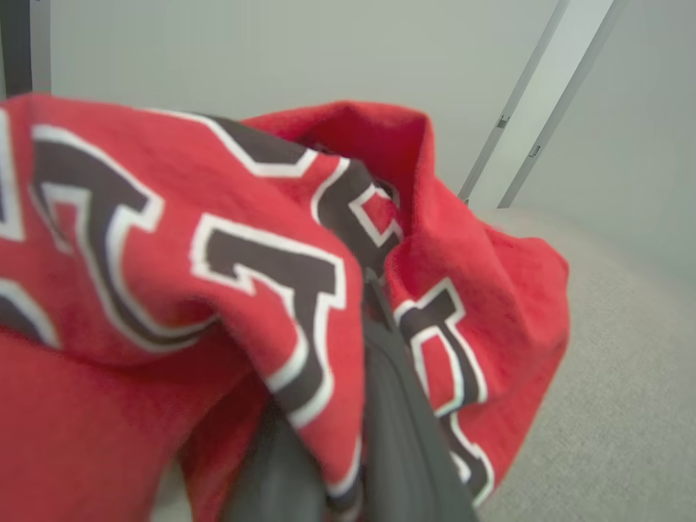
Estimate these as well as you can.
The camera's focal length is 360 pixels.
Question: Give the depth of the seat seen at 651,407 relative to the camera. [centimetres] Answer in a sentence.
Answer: Seen from the camera, the seat seen at 651,407 lies at a depth of 23.2 centimeters.

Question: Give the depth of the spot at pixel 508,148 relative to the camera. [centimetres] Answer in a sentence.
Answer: Seen from the camera, the spot at pixel 508,148 lies at a depth of 110.4 centimeters.

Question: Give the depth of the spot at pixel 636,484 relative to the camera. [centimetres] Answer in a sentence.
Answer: Seen from the camera, the spot at pixel 636,484 lies at a depth of 17.7 centimeters.

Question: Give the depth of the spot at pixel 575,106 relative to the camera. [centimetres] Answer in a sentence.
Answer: Seen from the camera, the spot at pixel 575,106 lies at a depth of 87.0 centimeters.

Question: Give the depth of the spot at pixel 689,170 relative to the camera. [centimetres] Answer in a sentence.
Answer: Seen from the camera, the spot at pixel 689,170 lies at a depth of 70.2 centimeters.

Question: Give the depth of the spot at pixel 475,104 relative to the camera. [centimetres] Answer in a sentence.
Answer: Seen from the camera, the spot at pixel 475,104 lies at a depth of 92.5 centimeters.

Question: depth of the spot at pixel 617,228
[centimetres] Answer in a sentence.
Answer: The picture puts the spot at pixel 617,228 at a depth of 81.4 centimeters.

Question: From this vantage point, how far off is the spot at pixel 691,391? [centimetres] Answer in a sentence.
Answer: The depth of the spot at pixel 691,391 is 26.1 centimeters.

